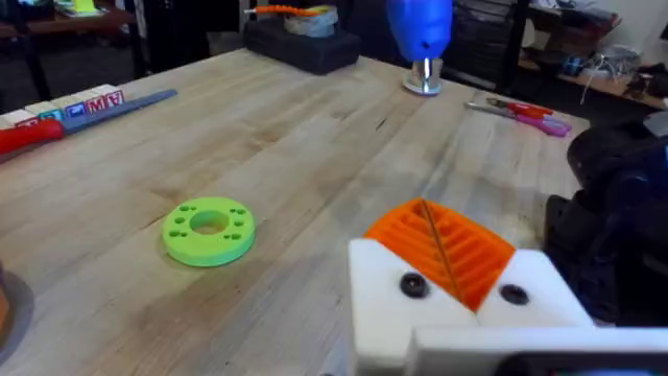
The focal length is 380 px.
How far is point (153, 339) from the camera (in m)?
0.296
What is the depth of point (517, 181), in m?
0.567
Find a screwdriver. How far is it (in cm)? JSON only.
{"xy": [49, 130], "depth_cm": 48.4}
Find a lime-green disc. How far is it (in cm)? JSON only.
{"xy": [210, 224], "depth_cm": 40.1}
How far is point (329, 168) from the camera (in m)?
0.529
